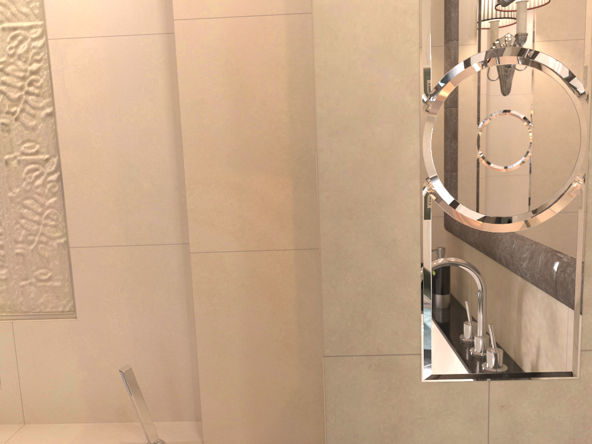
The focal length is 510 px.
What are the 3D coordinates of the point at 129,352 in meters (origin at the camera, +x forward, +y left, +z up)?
(1.68, 0.54, -0.43)

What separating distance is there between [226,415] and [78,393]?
54cm

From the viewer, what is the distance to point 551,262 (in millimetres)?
669

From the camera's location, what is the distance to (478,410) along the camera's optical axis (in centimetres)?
71

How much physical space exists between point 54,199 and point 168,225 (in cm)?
38

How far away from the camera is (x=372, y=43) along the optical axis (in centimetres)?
64

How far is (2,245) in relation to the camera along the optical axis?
1670mm

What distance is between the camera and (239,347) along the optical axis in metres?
1.51

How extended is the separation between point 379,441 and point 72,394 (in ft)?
4.39

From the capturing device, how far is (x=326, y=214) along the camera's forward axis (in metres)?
0.68

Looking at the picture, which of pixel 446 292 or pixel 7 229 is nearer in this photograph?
pixel 446 292

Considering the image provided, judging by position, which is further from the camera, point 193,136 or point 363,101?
point 193,136

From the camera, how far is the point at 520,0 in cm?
62

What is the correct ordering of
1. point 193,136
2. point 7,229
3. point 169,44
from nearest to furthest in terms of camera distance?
1. point 193,136
2. point 169,44
3. point 7,229

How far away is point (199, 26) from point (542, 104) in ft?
3.31

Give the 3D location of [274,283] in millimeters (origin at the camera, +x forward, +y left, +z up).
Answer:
(1474, 62, -177)

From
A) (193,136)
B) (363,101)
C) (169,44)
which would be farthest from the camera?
(169,44)

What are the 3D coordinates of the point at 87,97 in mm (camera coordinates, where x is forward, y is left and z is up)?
(1567, 639, 381)

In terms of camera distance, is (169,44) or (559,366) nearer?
(559,366)

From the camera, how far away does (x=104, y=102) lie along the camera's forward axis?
5.14 ft

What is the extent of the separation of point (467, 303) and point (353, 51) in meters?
0.36

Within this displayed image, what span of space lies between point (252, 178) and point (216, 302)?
14.7 inches

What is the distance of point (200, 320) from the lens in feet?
4.92
